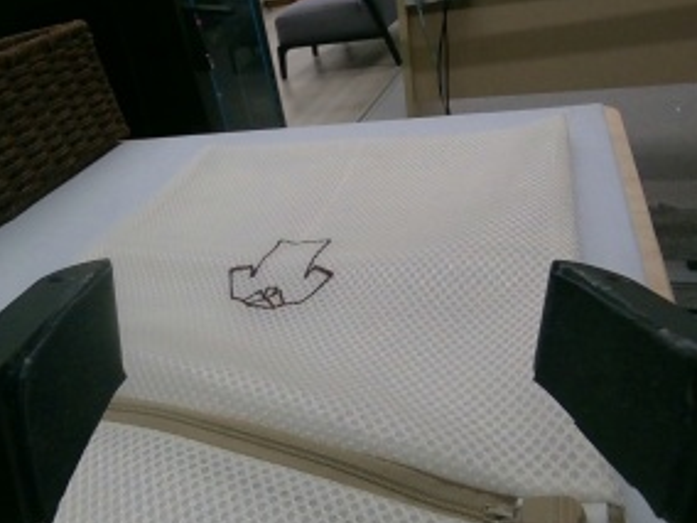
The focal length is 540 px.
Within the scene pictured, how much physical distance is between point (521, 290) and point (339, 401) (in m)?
0.10

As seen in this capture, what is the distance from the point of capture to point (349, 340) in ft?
0.80

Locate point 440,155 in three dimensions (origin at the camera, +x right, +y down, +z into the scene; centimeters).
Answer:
(6.5, -7.6, 39.3)

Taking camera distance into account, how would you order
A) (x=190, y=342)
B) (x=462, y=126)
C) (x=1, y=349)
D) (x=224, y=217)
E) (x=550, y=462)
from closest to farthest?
(x=1, y=349) → (x=550, y=462) → (x=190, y=342) → (x=224, y=217) → (x=462, y=126)

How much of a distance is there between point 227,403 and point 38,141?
365 mm

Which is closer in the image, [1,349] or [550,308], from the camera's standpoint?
[1,349]

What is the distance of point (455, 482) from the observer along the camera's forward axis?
175 millimetres

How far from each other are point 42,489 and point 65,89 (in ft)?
1.66

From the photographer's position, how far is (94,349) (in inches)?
3.25

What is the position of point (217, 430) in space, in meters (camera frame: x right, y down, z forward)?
(-0.053, 0.068, 0.208)

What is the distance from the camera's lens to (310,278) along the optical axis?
28.8 centimetres

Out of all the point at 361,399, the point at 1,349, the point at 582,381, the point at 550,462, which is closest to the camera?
the point at 1,349

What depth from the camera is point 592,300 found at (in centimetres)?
8.6

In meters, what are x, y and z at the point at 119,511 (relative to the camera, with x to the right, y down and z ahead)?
(-0.082, 0.090, 0.182)

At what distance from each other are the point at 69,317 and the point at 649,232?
0.28 metres

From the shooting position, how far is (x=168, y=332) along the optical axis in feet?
0.85

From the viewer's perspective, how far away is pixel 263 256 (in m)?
0.31

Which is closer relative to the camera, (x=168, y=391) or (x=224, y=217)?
(x=168, y=391)

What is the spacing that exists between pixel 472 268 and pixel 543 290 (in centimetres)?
3.6

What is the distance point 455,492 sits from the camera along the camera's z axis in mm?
172

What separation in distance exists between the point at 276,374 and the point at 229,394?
0.02 meters

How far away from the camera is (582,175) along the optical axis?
33.8 cm

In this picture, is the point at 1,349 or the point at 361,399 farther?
the point at 361,399
